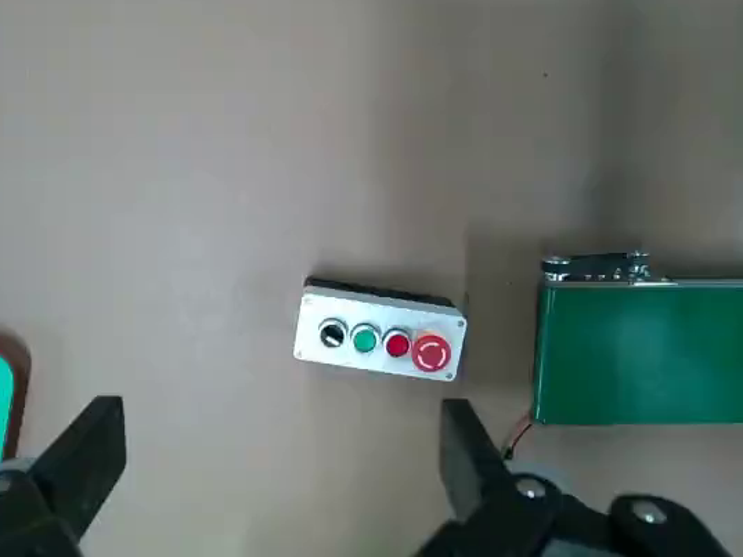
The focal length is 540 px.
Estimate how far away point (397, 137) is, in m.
0.580
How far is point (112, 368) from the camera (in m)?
0.628
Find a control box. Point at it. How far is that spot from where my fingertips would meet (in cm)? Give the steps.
Where the fingertips would meet: pixel (286, 406), depth: about 15.6 cm
Control box: pixel (363, 328), depth: about 54.0 cm
Ahead = object depth - fingertip depth = 54.0 - 15.6 = 38.4 cm
Right of the fingertips: about 5.7 cm
Down from the fingertips: about 4.5 cm
Straight-line distance = sqrt(ahead^2 + right^2 + down^2) = sqrt(38.4^2 + 5.7^2 + 4.5^2) = 39.1 cm
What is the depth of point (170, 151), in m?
0.584
